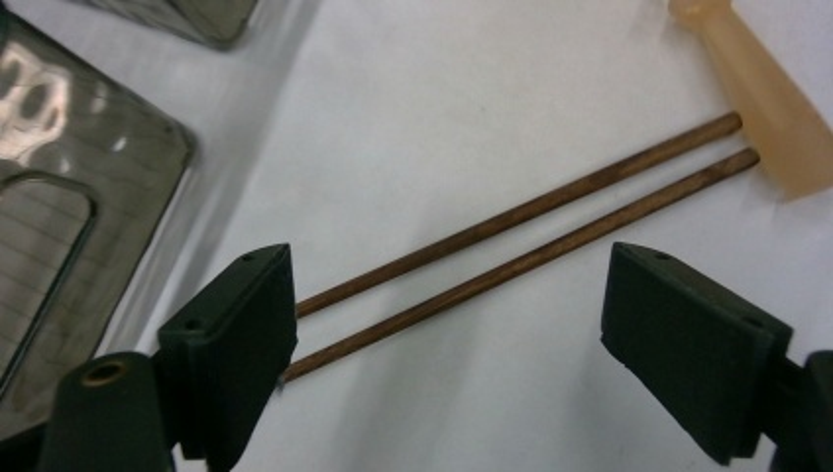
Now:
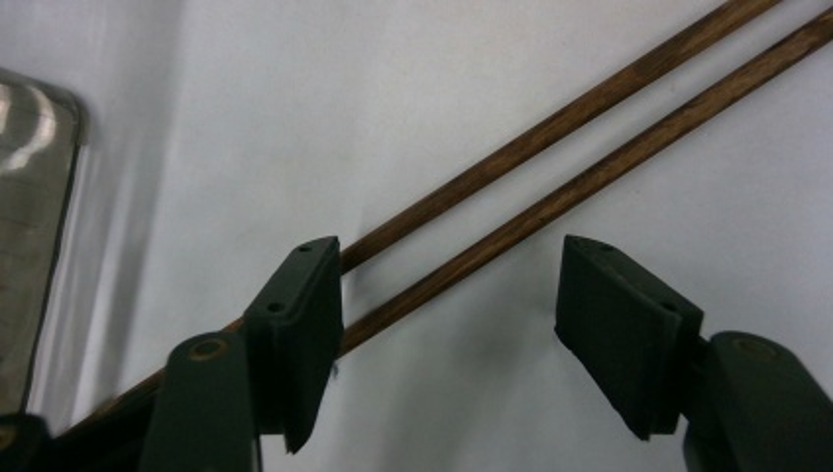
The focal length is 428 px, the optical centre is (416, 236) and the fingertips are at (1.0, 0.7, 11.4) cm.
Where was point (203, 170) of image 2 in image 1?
[272, 198]
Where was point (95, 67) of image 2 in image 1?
[210, 115]
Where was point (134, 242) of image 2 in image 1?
[207, 243]
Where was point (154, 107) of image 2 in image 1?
[247, 149]
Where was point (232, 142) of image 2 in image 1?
[298, 182]
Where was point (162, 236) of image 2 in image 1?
[229, 241]
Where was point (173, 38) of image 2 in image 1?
[272, 104]
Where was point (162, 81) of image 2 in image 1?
[257, 132]
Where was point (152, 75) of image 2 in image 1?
[249, 127]
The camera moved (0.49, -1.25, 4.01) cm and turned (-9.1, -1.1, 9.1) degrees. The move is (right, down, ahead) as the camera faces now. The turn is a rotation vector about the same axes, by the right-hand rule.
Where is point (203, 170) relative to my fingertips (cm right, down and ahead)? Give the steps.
Same point in image 1: (272, 198)
Lens distortion: small
With the camera's turn undone = (272, 198) rotated by (9.1, 1.1, -9.1) degrees = (268, 152)
Disparity in x = 268 − 203 = 65 px
Pixels from centre = 268 − 416 = -148 px
Depth = (focal length × move right − pixels from centre × move ahead) / disparity = (428 × 0.49 − (-148) × 4.01) / 65 = (209.72 − (-593.48)) / 65 = 803.2 / 65 = 12.4 cm
Right of the camera = (x − centre x) × depth / focal length = (203 − 416) × 12.4 / 428 = -6.2 cm
Down from the camera = (y − centre y) × depth / focal length = (170 − 236) × 12.4 / 428 = -1.9 cm
Offset = (right, down, depth) − fingertips = (-6.2, -1.9, 12.4) − (1.0, 0.7, 11.4) = (-7.2, -2.6, 1.0) cm
Is that point where the fingertips would close? no
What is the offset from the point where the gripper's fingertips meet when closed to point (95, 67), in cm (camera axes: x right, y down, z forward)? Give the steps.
Same point in image 1: (210, 115)
Lens distortion: small
With the camera's turn undone = (210, 115) rotated by (9.1, 1.1, -9.1) degrees = (187, 75)
Disparity in x = 187 − 95 = 92 px
Pixels from centre = 187 − 416 = -229 px
Depth = (focal length × move right − pixels from centre × move ahead) / disparity = (428 × 0.49 − (-229) × 4.01) / 92 = (209.72 − (-918.29)) / 92 = 1128.01 / 92 = 12.3 cm
Right of the camera = (x − centre x) × depth / focal length = (95 − 416) × 12.3 / 428 = -9.2 cm
Down from the camera = (y − centre y) × depth / focal length = (67 − 236) × 12.3 / 428 = -4.9 cm
Offset = (right, down, depth) − fingertips = (-9.2, -4.9, 12.3) − (1.0, 0.7, 11.4) = (-10.2, -5.6, 0.9) cm
Is that point where the fingertips would close? no
